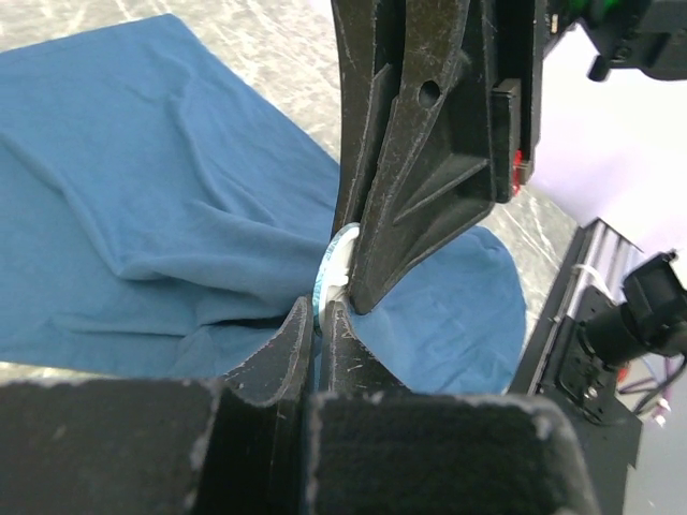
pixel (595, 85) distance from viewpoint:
62 centimetres
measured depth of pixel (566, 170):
71 centimetres
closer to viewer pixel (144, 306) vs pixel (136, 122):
Pixel (144, 306)
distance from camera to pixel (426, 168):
16 centimetres
